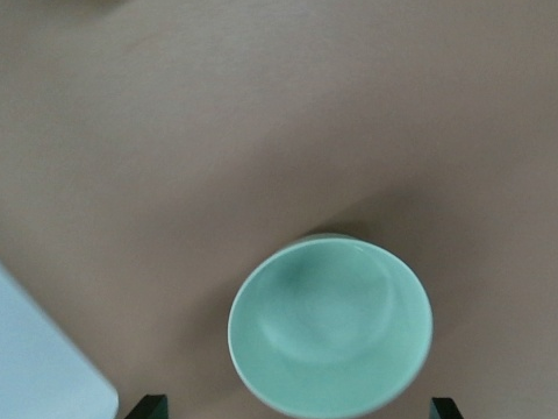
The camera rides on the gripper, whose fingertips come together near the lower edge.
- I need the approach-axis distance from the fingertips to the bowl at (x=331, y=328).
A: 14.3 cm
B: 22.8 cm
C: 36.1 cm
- A: 14.3 cm
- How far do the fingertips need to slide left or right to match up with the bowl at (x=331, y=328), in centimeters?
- 1.2 cm to the right.
